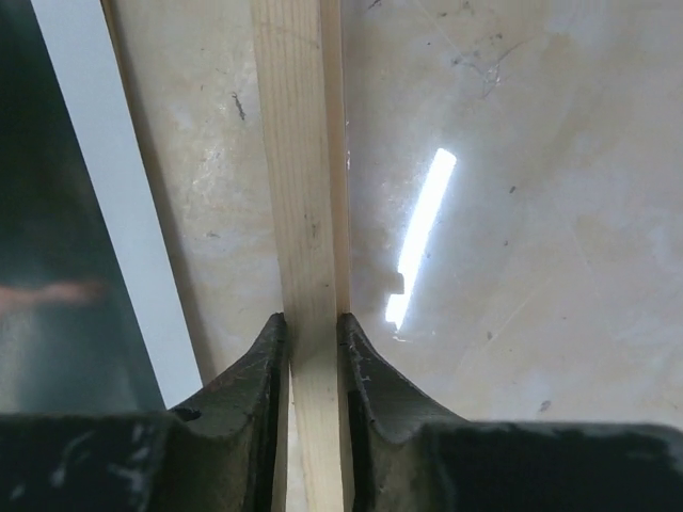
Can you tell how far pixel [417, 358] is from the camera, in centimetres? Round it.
about 17 cm

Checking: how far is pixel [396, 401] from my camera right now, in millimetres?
about 80 mm

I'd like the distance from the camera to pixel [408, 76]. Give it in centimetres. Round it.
about 12 cm

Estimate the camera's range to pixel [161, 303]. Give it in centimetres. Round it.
about 15 cm

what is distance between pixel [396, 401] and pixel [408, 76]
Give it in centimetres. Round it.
about 9 cm

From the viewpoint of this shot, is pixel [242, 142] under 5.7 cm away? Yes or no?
no

